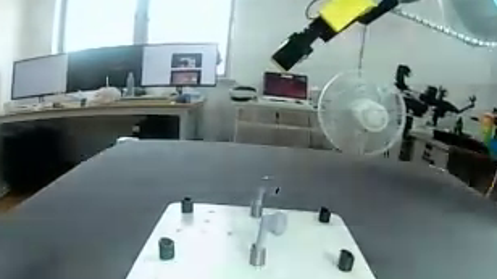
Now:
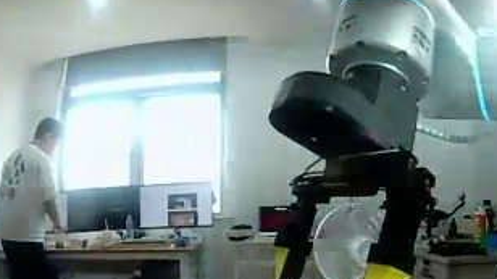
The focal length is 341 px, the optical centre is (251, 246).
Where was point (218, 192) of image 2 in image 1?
[224, 54]
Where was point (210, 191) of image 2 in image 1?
[216, 52]
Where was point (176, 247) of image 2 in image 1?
[177, 104]
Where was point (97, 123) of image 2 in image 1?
out of view
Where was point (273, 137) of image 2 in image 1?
[286, 5]
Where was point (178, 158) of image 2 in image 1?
[184, 20]
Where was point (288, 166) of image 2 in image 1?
hidden
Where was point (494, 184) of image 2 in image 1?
out of view
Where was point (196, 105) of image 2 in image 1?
out of view
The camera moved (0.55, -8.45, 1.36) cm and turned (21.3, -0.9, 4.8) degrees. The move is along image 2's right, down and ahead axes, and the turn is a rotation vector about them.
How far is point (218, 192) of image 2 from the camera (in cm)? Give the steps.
Same point in image 1: (224, 54)
Lens distortion: too large to triangulate
Depth by eye: about 286.3 cm
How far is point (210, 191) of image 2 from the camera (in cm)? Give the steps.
Same point in image 1: (216, 52)
Lens distortion: too large to triangulate
Depth by eye: about 253.2 cm
